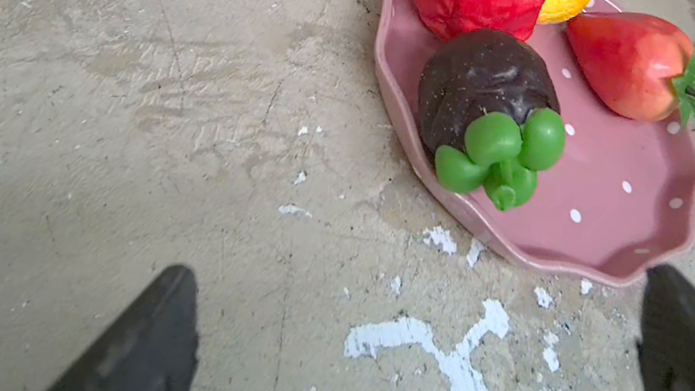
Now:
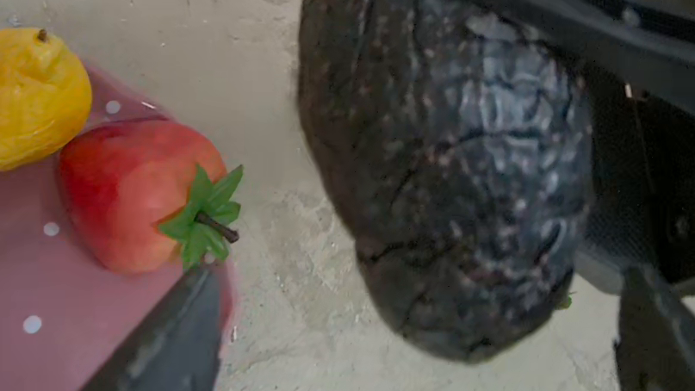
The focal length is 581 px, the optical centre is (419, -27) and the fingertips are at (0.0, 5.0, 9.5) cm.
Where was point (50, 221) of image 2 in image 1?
[564, 68]
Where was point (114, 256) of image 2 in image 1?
[626, 98]
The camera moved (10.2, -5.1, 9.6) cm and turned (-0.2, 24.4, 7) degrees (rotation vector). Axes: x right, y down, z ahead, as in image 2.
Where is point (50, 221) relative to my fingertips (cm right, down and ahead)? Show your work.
In image 1: (564, 68)
Lens distortion: small
Without the rotation = (564, 68) rotated by (0.2, -24.4, -7) degrees = (323, 61)
Parallax in x = 323 - 50 = 273 px
Pixels from centre = 323 - 419 = -96 px
Depth = (focal length · move right - pixels from centre · move ahead) / parallax = (581 · 10.2 - (-96) · 9.6) / 273 = (5926.2 - (-921.6)) / 273 = 6847.8 / 273 = 25.1 cm
Right of the camera ≈ -16.0 cm
Down from the camera ≈ 10.1 cm
From the fingertips = (right, down, depth) - fingertips = (-16.0, 10.1, 25.1) - (0.0, 5.0, 9.5) = (-16.0, 5.1, 15.6) cm
Between the fingers? no
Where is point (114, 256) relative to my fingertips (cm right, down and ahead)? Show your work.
In image 1: (626, 98)
Lens distortion: small
Without the rotation = (626, 98) rotated by (0.2, -24.4, -7) degrees = (383, 79)
Parallax in x = 383 - 114 = 269 px
Pixels from centre = 383 - 419 = -36 px
Depth = (focal length · move right - pixels from centre · move ahead) / parallax = (581 · 10.2 - (-36) · 9.6) / 269 = (5926.2 - (-345.6)) / 269 = 6271.8 / 269 = 23.3 cm
Right of the camera ≈ -12.3 cm
Down from the camera ≈ 10.7 cm
From the fingertips = (right, down, depth) - fingertips = (-12.3, 10.7, 23.3) - (0.0, 5.0, 9.5) = (-12.3, 5.7, 13.8) cm
Between the fingers? no
